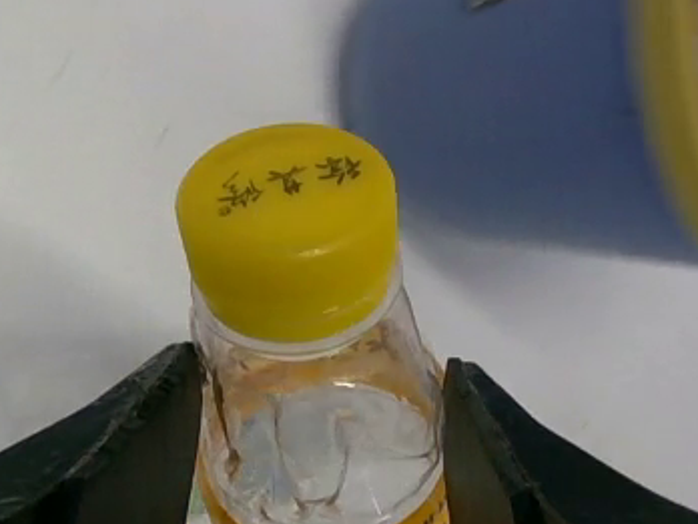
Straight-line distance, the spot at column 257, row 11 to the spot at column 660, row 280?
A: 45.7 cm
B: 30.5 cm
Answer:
A
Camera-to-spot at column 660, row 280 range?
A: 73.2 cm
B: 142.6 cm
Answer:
A
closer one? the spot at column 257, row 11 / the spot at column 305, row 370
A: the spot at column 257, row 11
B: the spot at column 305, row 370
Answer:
B
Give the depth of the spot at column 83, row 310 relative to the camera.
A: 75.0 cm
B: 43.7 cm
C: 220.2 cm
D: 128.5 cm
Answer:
B
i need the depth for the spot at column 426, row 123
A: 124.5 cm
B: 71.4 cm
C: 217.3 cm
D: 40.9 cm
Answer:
D
